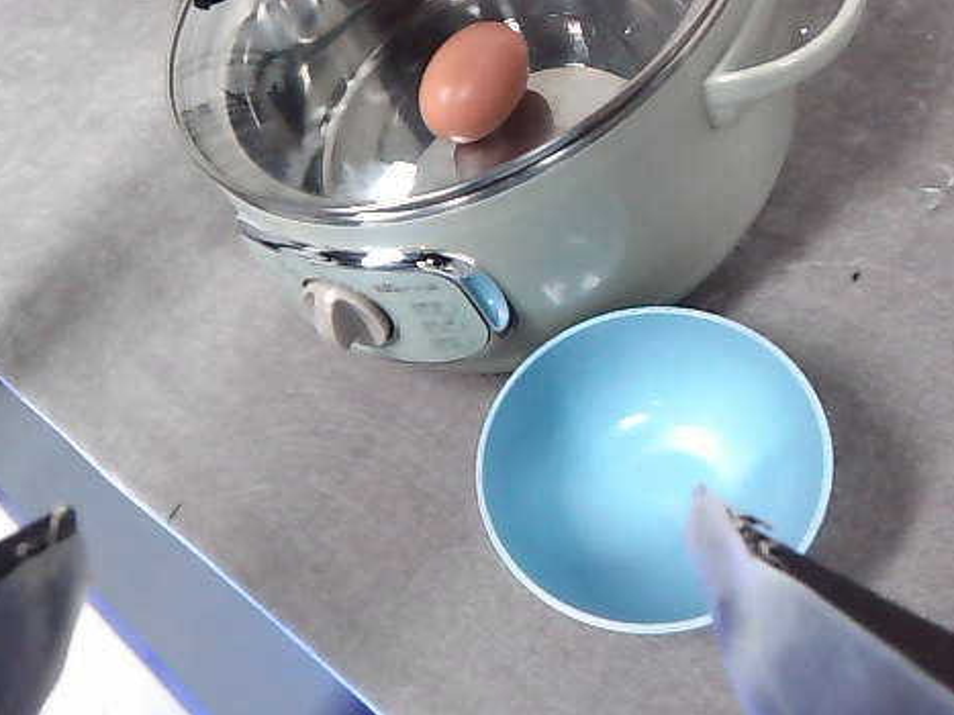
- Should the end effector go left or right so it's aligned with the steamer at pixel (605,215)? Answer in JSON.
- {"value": "right"}
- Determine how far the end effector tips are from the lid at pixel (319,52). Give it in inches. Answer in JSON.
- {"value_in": 13.6}
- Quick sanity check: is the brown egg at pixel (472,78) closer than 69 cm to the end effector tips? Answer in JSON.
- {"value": true}
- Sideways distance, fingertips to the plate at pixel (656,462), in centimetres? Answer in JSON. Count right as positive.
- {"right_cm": 10.4}
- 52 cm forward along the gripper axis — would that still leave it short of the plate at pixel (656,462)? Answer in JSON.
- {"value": false}
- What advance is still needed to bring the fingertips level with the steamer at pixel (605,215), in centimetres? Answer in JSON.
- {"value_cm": 20.2}
